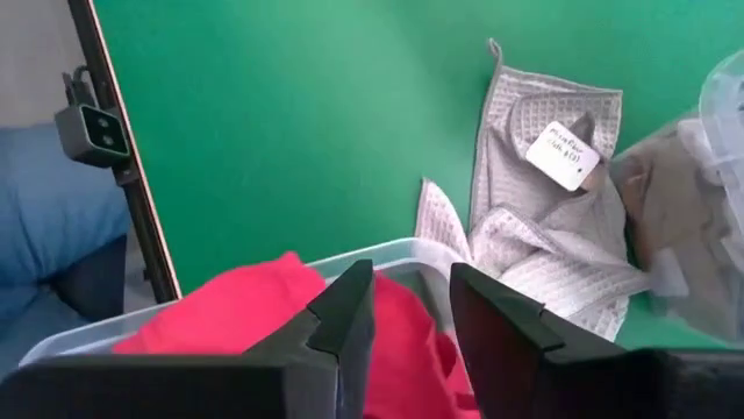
Looking at the image, how far left or right of the fingertips is the towel located at (x=543, y=240)? Use a full sentence.
Answer:
Measured sideways from the fingers, the position of the towel located at (x=543, y=240) is 0.114m to the right.
What about the small white tag located at (x=559, y=153), within 0.5m of the jaw tips? Return a boolean.
Answer:
true
how far do the fingers have to go forward to get to the towel located at (x=543, y=240)
Use a full sentence.
Answer:
Moving straight along its axis, the tool tip reaches the level of the towel located at (x=543, y=240) after 0.158m.
